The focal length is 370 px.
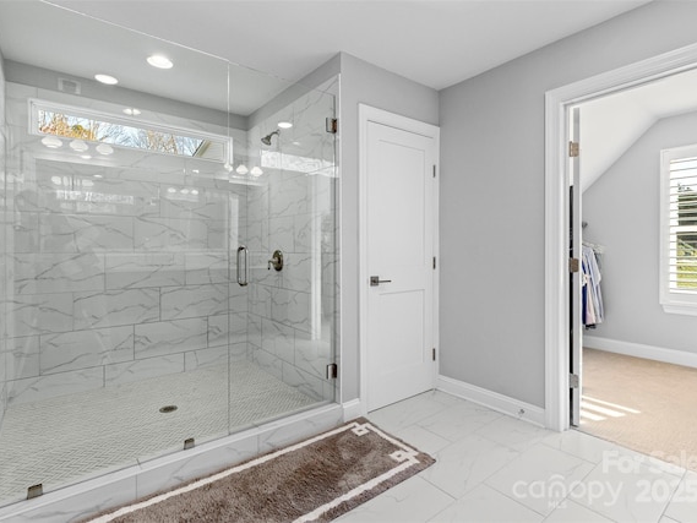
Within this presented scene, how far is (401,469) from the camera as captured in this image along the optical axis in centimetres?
200

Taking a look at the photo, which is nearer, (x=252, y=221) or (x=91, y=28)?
(x=91, y=28)

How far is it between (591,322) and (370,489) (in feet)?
10.5

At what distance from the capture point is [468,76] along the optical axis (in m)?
2.90

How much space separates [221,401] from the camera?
2.58 m

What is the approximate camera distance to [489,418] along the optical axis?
265cm

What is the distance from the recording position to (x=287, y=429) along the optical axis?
229 centimetres

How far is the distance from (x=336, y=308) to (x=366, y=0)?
1854mm

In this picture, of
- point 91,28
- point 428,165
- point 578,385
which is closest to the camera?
point 91,28

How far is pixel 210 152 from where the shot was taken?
2.83 meters

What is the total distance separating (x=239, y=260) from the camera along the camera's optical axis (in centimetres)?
276

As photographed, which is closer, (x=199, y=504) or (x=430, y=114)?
(x=199, y=504)

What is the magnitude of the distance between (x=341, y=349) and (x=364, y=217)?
0.95 metres

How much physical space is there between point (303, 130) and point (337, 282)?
112 centimetres

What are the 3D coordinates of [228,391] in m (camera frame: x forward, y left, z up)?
(2.65, 0.86, -0.93)

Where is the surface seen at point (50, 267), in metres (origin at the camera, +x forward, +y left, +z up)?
(2.43, 1.99, -0.04)

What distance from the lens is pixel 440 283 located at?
3.18 m

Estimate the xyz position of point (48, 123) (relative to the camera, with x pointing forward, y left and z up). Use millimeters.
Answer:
(2319, 1915, 882)

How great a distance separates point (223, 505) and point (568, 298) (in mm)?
2317

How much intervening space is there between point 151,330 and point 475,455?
2.46 metres

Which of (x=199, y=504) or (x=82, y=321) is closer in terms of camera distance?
(x=199, y=504)

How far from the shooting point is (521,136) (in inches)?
103

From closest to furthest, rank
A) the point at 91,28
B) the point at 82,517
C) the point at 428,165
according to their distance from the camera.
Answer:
the point at 82,517, the point at 91,28, the point at 428,165
